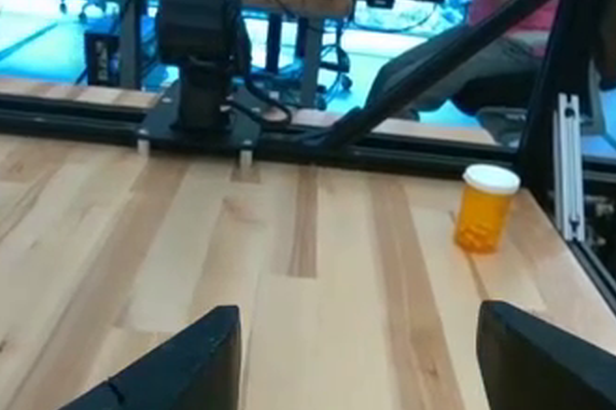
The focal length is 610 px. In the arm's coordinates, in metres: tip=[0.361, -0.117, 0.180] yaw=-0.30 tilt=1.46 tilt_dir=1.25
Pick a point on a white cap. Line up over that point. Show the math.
White cap: pixel (486, 176)
Going straight down, the gripper lands: below the image
Offset right in the image ≈ 0.160 m
Offset up in the image ≈ 0.390 m
Image right, in the arm's axes = (cos(yaw), sin(yaw)) = (cos(-0.30), sin(-0.30)) = (0.955, -0.296)
Image up, in the arm's axes = (-sin(yaw), cos(yaw)) = (0.296, 0.955)
Move = offset right × image right + offset up × image up = 0.160 × (0.955, -0.296) + 0.390 × (0.296, 0.955) = (0.268, 0.325) m
Goal = tip + move = (0.361, -0.117) + (0.268, 0.325) = (0.629, 0.208) m
Distance to move = √(0.268² + 0.325²) = 0.421 m
Lined up before the move (within 0.02 m)? 0.421 ≥ 0.02, so no
